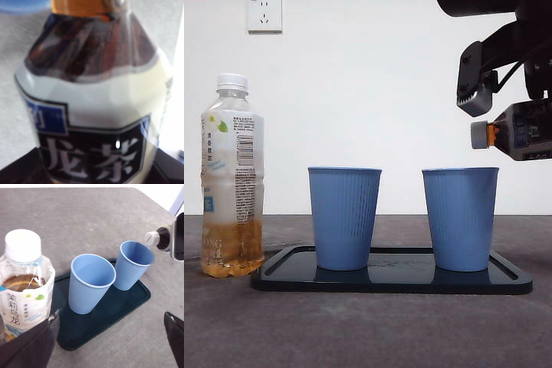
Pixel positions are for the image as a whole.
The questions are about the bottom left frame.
Q: How far ahead of the fingertips, along the approach axis, is the pale bottle seen at x=23, y=283?
A: approx. 5.8 centimetres
Q: Left or right of the claw is the pale bottle seen at x=23, y=283?
A: left
